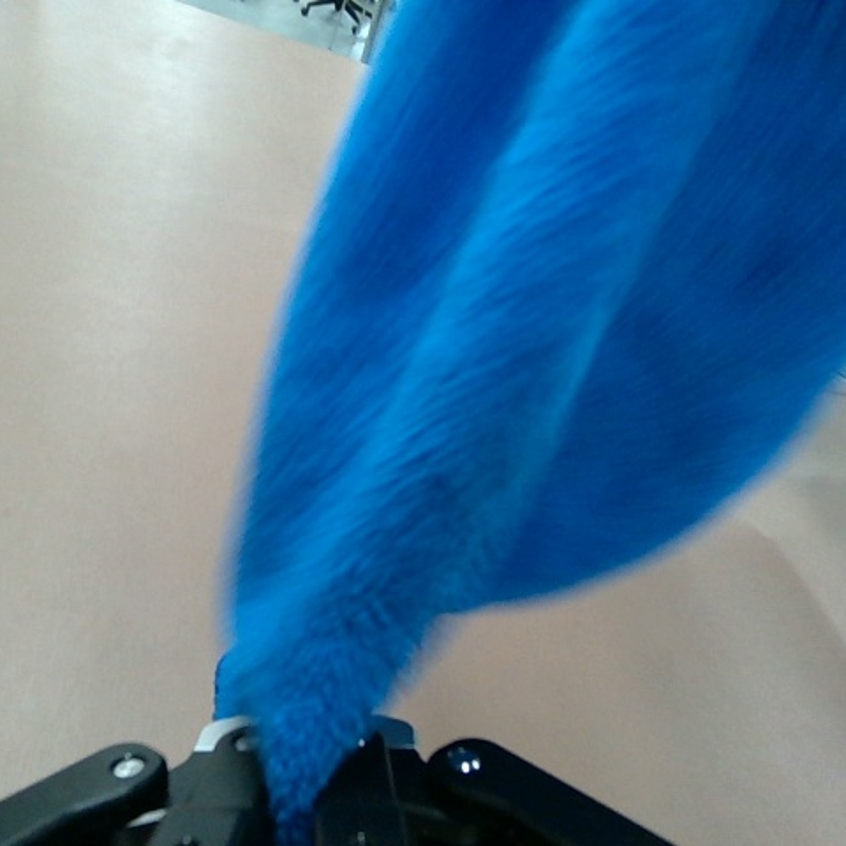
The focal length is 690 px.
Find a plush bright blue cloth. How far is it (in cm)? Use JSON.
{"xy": [615, 224], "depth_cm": 12.2}
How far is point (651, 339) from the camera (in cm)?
14.1
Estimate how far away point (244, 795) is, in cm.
10.1
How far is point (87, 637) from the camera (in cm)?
32.8
